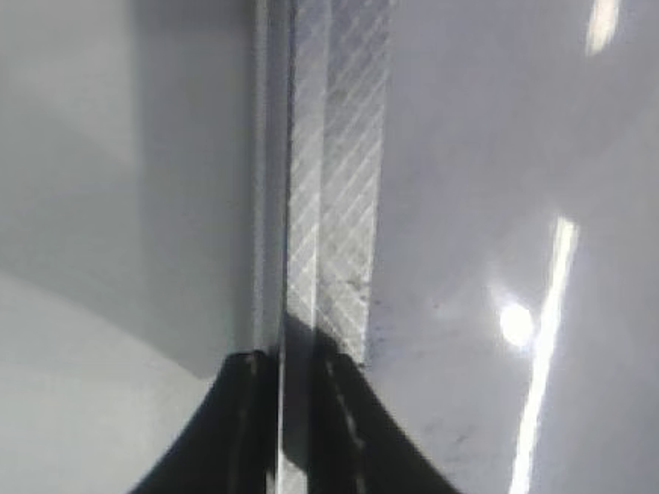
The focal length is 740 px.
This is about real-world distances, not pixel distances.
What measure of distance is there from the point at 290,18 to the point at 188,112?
20mm

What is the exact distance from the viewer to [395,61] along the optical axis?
0.10 meters

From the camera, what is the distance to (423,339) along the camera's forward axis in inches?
5.04

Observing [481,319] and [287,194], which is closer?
[287,194]

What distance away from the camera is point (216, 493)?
7.9 centimetres

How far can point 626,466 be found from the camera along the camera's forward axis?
169mm

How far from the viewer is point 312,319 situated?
0.12m

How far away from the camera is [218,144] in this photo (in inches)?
4.23

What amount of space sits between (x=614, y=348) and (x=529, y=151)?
0.05 meters

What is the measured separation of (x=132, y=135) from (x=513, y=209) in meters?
0.06

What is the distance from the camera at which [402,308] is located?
123 millimetres

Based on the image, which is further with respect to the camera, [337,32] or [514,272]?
[514,272]

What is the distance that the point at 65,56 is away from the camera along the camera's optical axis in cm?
9.3

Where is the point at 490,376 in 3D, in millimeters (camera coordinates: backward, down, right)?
(-139, 23, 29)

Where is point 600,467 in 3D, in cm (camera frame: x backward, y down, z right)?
(-16.6, 4.6, 5.7)

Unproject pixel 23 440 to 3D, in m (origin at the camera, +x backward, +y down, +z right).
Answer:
(-0.117, 0.031, -0.048)

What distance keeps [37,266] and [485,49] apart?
7.2cm

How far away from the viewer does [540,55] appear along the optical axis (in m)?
0.11

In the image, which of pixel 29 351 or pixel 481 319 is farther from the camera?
pixel 481 319

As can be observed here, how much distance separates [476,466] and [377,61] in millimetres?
86
